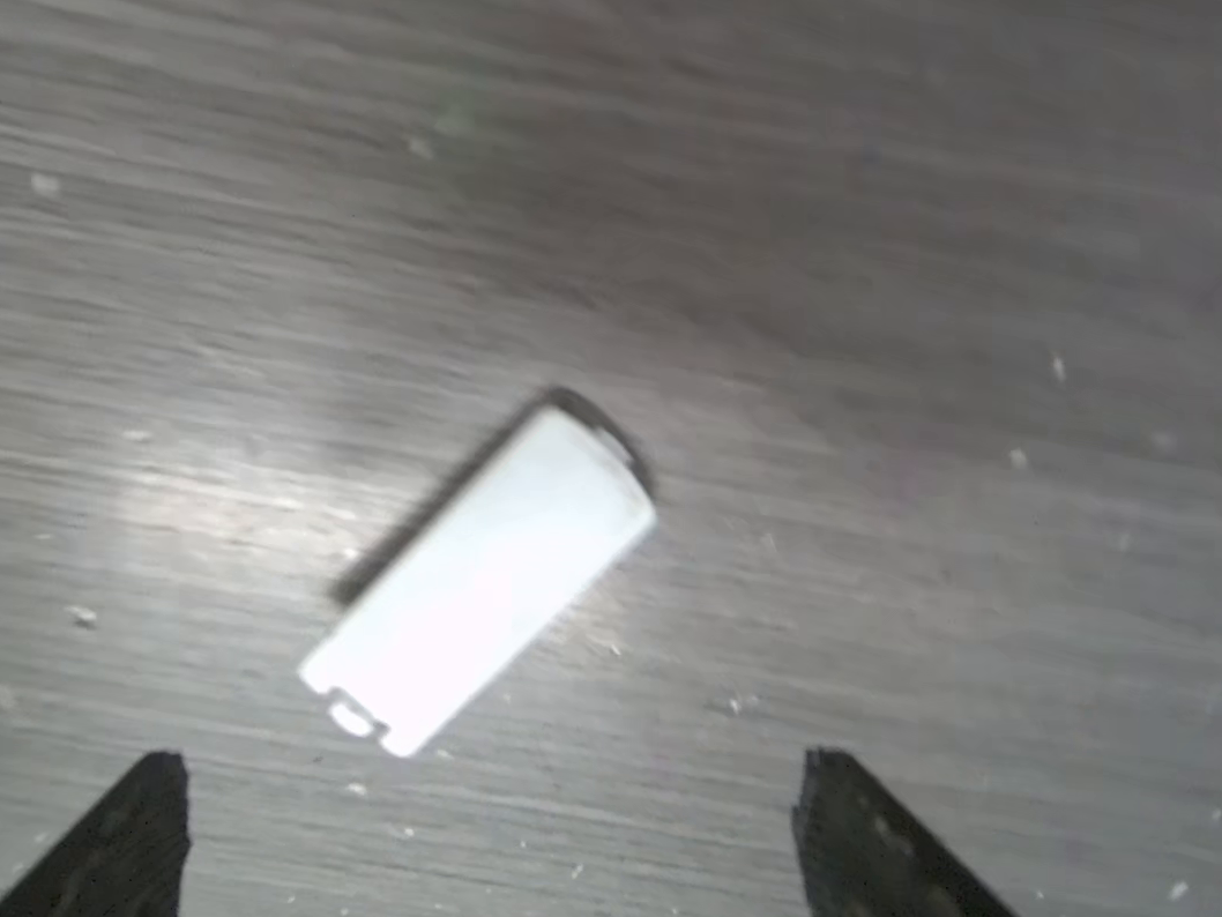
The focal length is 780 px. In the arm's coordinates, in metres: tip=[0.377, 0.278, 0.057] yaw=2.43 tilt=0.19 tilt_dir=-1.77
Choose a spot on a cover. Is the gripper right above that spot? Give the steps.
Cover: pixel (477, 572)
Spot straight below the gripper: (511, 610)
Gap right in the image ≈ -0.005 m
Gap up in the image ≈ 0.006 m
Image right, in the arm's axes = (cos(yaw), sin(yaw)) = (cos(2.43), sin(2.43)) = (-0.757, 0.653)
Image up, in the arm's axes = (-sin(yaw), cos(yaw)) = (-0.653, -0.757)
Move = gap right × image right + gap up × image up = -0.005 × (-0.757, 0.653) + 0.006 × (-0.653, -0.757) = (0.000, -0.008) m
Target = tip + move = (0.377, 0.278) + (0.000, -0.008) = (0.377, 0.270) m
Length of the move = √(0.000² + (-0.008)²) = 0.008 m
Lined up (within 0.02 m)? 0.008 < 0.02, so yes
